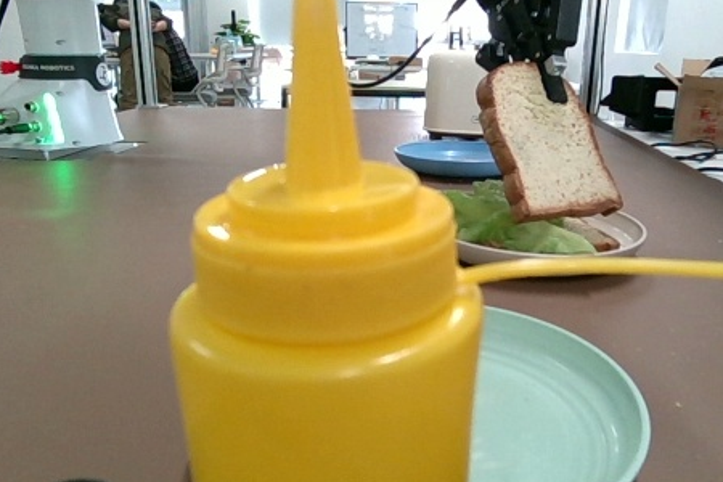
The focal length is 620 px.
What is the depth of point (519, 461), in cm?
26.5
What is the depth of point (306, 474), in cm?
7.5
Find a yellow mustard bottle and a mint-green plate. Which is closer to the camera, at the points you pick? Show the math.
Yellow mustard bottle: pixel (325, 328), depth ≈ 7.3 cm
Mint-green plate: pixel (559, 415), depth ≈ 29.8 cm
Comparison: 7.3 < 29.8
Answer: yellow mustard bottle
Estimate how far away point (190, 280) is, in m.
0.483
